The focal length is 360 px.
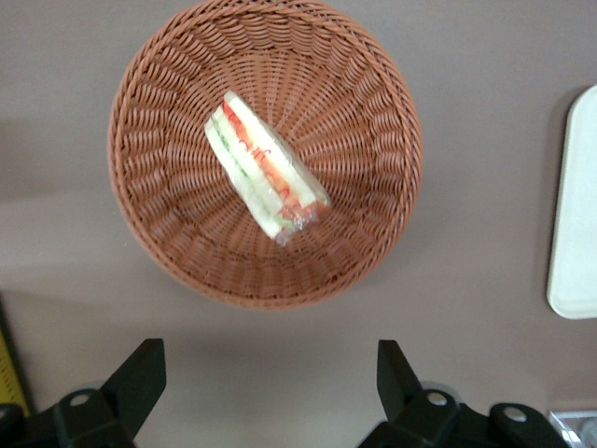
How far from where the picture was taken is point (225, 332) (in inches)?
17.80

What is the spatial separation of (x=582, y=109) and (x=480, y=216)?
14.1 centimetres

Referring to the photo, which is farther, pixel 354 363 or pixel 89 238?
pixel 354 363

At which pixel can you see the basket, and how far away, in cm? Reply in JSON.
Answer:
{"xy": [169, 243], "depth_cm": 37.5}

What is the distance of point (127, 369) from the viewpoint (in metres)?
0.12

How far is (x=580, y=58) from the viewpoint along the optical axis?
1.159ft

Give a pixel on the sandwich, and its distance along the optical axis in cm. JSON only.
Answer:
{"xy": [263, 167], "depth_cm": 29.0}

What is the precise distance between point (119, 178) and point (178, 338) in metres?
0.22

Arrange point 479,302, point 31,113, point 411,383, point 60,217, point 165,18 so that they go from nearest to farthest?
point 411,383
point 165,18
point 31,113
point 60,217
point 479,302

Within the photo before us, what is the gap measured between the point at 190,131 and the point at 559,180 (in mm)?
395

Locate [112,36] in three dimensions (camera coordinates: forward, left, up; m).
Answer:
(0.351, 0.184, 0.188)

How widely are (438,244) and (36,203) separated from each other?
0.46 m

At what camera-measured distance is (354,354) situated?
46.0 centimetres

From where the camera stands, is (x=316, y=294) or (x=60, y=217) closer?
(x=316, y=294)

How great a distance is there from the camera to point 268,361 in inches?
18.29

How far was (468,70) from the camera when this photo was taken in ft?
1.17

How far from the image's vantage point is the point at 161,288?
434mm

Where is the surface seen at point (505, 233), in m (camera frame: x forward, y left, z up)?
(0.409, -0.232, -0.006)

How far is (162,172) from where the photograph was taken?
1.242 feet
